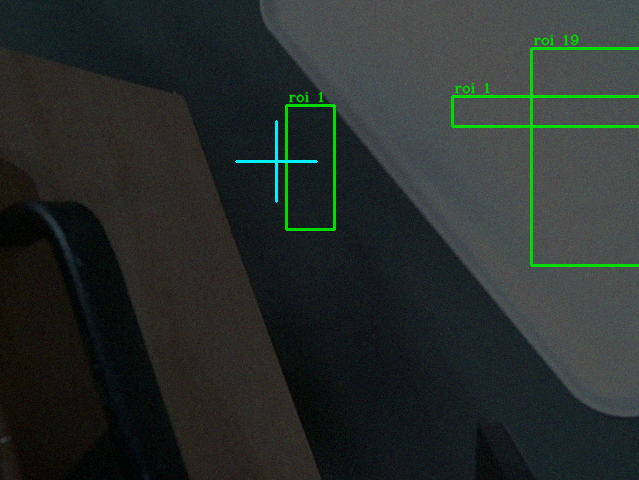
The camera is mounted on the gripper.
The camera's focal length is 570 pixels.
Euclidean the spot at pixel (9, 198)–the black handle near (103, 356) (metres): 0.084
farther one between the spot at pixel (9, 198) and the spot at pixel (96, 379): spot at pixel (9, 198)
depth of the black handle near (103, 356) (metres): 0.126
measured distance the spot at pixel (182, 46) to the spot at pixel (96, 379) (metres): 0.398
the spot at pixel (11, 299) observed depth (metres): 0.165
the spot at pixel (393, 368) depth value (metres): 0.400
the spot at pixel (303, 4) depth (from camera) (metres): 0.411
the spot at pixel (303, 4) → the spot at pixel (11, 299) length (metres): 0.319
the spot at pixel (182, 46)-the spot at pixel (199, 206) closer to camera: spot at pixel (199, 206)
